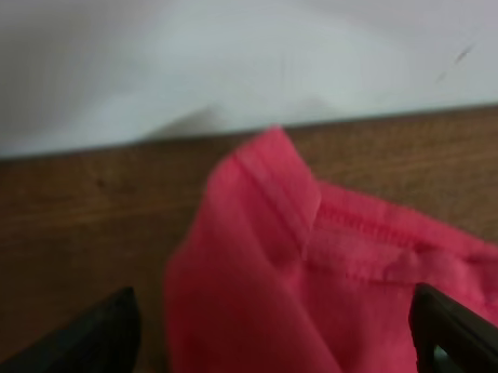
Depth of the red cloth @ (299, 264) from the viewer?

Roughly 4.9 inches

